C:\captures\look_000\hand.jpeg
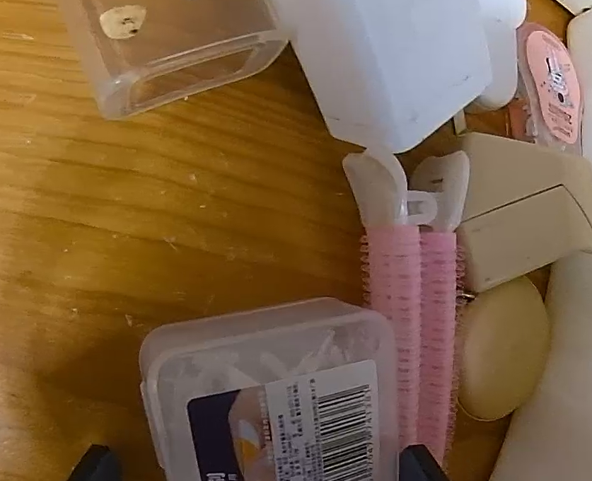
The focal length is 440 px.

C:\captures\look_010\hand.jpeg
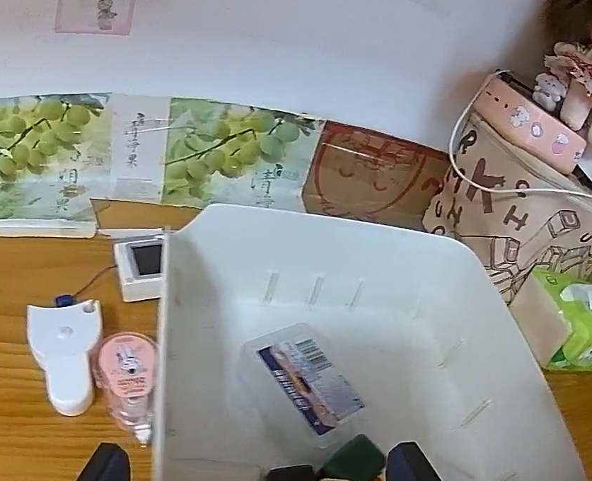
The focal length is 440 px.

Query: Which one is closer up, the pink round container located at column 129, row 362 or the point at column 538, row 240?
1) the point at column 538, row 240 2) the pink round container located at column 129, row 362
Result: 2) the pink round container located at column 129, row 362
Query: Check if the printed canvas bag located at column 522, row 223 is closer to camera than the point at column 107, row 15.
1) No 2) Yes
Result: 1) No
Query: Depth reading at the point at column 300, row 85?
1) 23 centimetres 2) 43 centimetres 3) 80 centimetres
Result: 2) 43 centimetres
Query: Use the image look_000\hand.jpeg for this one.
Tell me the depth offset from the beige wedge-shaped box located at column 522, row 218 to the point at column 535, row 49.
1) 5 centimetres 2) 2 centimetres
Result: 2) 2 centimetres
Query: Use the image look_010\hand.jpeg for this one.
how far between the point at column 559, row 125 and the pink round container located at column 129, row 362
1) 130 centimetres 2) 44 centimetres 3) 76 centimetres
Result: 2) 44 centimetres
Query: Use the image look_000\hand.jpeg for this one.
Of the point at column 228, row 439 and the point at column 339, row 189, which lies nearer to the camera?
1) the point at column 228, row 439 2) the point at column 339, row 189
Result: 1) the point at column 228, row 439
